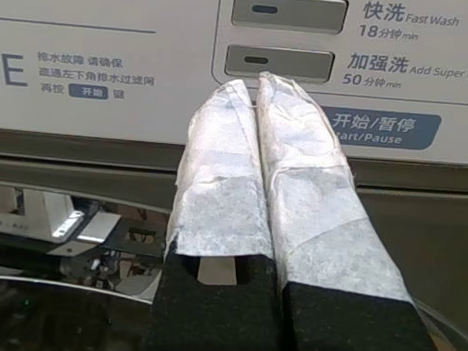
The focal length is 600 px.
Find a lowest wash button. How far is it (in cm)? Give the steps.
Pixel: (277, 62)
Edges: (226, 60), (331, 68)
Size in pixels = √((331 − 226)² + (68 − 60)²) = 105 px
Actual size ≈ 2.6 cm
Distance = focal length × actual size / size in pixels = 600 × 2.6 / 105 = 14.9 cm
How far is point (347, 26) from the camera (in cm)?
14.0
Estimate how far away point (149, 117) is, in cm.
15.9
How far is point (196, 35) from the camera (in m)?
0.143
